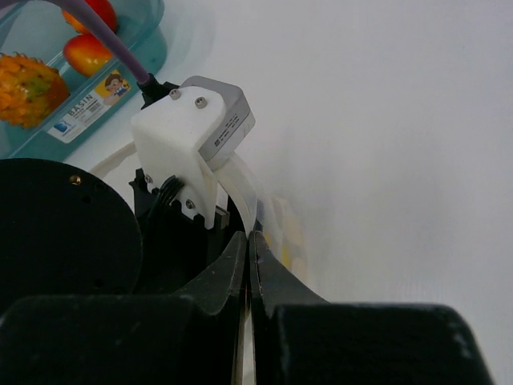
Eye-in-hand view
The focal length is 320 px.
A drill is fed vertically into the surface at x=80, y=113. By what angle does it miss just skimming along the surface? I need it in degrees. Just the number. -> 12
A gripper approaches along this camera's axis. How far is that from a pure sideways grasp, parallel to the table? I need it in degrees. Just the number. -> 66
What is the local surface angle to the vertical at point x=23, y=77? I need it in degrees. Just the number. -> 50
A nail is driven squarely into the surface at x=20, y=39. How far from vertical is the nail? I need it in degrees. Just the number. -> 81
